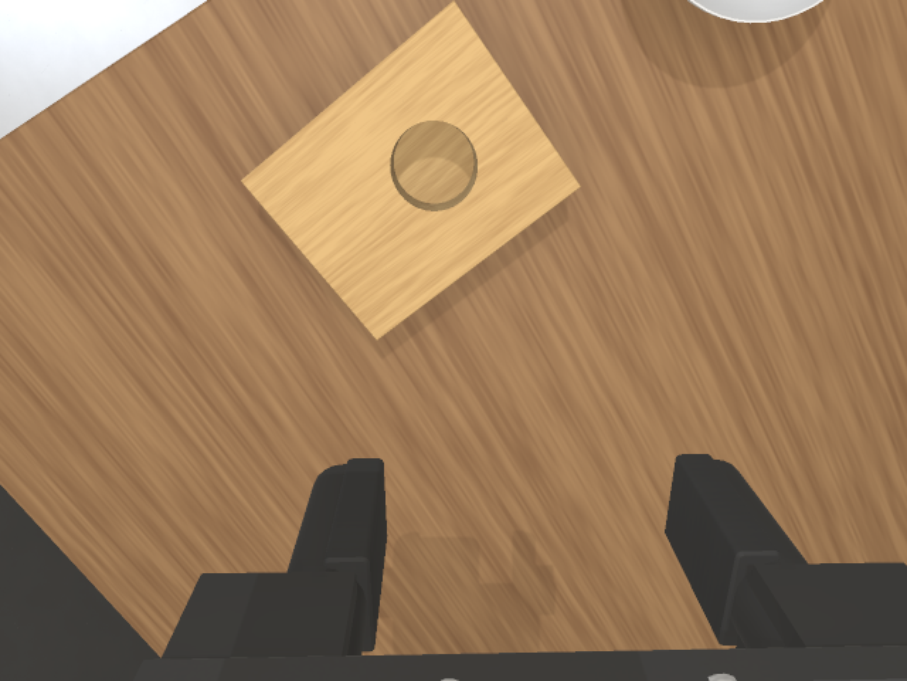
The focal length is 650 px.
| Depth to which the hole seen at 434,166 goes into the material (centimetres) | 3.8cm |
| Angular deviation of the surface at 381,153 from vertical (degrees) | 90 degrees |
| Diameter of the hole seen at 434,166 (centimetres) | 5.1cm |
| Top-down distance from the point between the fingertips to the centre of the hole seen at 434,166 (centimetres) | 5.1cm |
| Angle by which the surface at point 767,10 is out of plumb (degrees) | 24 degrees |
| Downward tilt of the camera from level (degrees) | 71 degrees |
